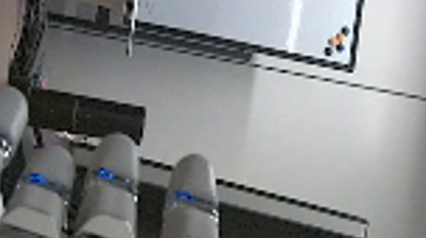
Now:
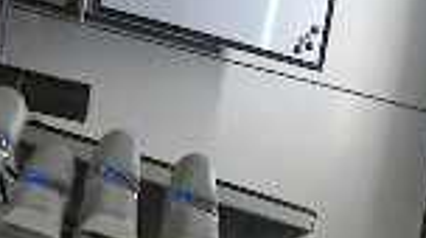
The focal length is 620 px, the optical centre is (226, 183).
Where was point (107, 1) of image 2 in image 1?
[142, 15]
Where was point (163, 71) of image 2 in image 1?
[196, 81]
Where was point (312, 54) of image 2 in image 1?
[343, 55]
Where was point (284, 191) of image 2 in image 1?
[315, 195]
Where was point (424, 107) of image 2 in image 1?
out of view
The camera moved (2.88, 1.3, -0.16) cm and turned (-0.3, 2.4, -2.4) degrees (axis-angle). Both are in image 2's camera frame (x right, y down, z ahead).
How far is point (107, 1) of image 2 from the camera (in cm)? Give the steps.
Same point in image 1: (142, 15)
Lens distortion: small, but non-square pixels can throw off triangulation
Estimated depth ≈ 193.4 cm
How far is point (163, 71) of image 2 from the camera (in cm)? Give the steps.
Same point in image 1: (196, 81)
Lens distortion: small, but non-square pixels can throw off triangulation
Estimated depth ≈ 219.3 cm
